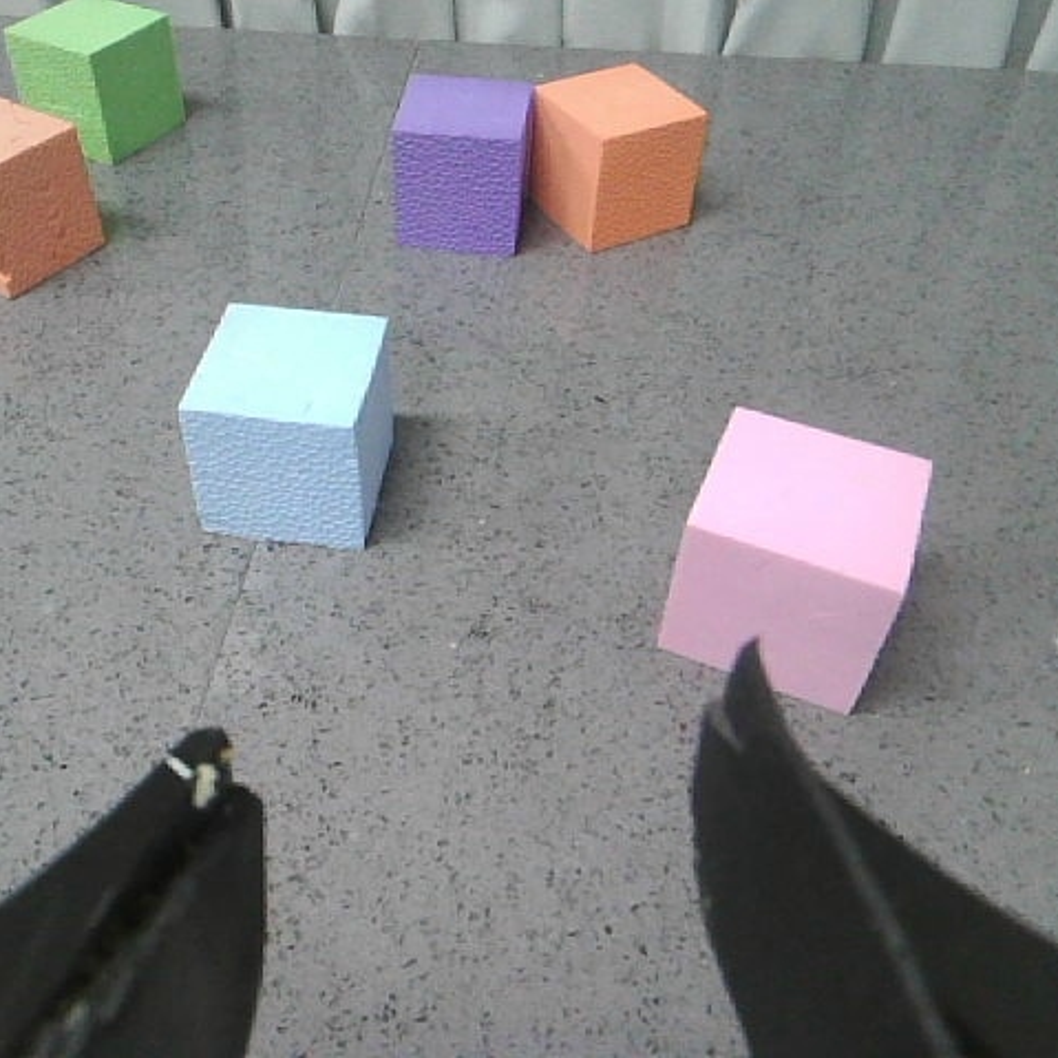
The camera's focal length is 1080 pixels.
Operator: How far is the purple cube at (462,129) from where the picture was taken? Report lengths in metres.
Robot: 0.50m.
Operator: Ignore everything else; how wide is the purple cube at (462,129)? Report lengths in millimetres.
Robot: 62mm.
